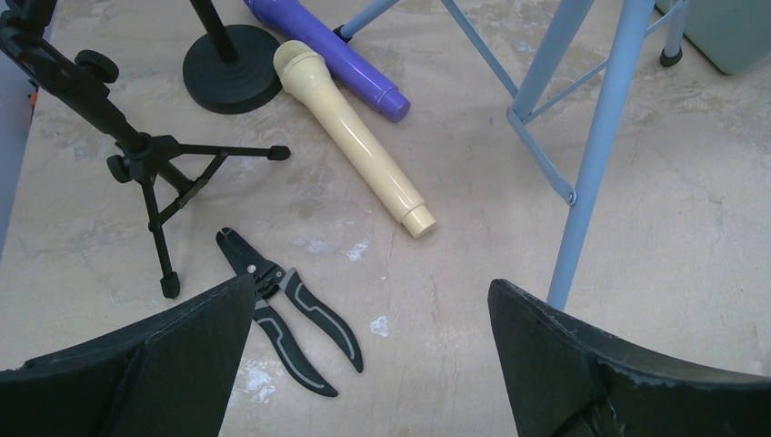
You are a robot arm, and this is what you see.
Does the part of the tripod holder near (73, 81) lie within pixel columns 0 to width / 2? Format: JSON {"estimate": "yes"}
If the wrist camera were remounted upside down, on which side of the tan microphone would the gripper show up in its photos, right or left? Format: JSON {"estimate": "left"}
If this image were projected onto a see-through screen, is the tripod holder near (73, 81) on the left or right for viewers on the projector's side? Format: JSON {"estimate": "left"}
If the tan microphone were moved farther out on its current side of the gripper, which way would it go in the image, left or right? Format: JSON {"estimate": "left"}
